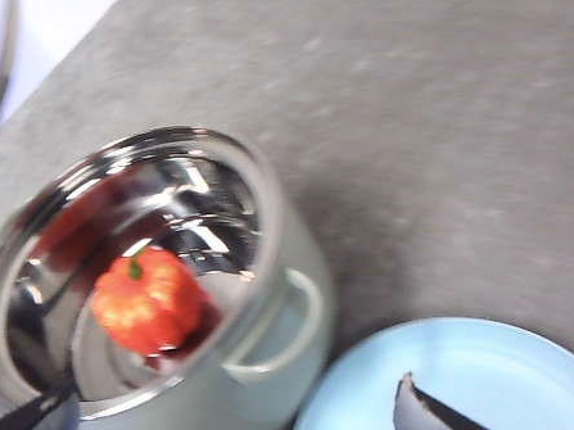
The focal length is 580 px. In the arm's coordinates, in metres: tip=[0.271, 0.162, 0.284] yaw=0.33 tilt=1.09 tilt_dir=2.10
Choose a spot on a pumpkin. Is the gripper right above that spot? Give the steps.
Pumpkin: pixel (148, 301)
Spot straight below the gripper: below the picture
Offset right in the picture ≈ -0.126 m
Offset up in the picture ≈ 0.179 m
Picture right, in the arm's axes = (cos(yaw), sin(yaw)) = (cos(0.33), sin(0.33)) = (0.946, 0.324)
Picture up, in the arm's axes = (-sin(yaw), cos(yaw)) = (-0.324, 0.946)
Move = offset right × picture right + offset up × picture up = -0.126 × (0.946, 0.324) + 0.179 × (-0.324, 0.946) = (-0.177, 0.129) m
Goal = tip + move = (0.271, 0.162) + (-0.177, 0.129) = (0.094, 0.291) m
Distance to move = √((-0.177)² + 0.129²) = 0.219 m
Lined up (within 0.02 m)? 0.219 ≥ 0.02, so no
